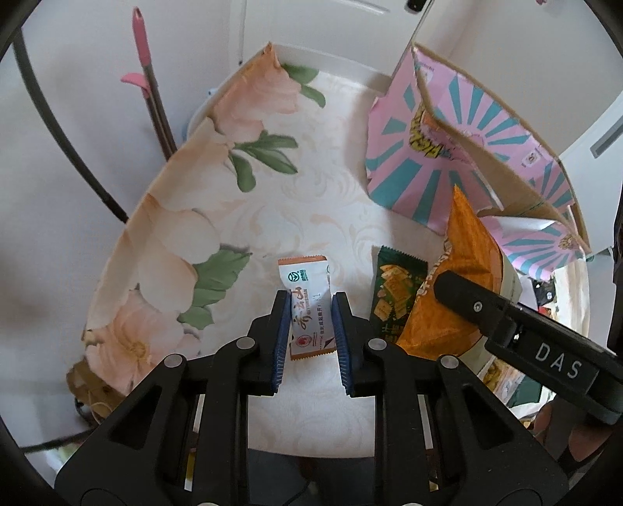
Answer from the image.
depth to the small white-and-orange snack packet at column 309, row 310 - 13 cm
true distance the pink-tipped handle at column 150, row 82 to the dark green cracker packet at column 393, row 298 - 48 cm
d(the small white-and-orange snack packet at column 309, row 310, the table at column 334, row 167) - 14 cm
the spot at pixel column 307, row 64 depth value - 26 cm
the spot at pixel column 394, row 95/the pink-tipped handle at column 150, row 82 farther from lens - The pink-tipped handle at column 150, row 82
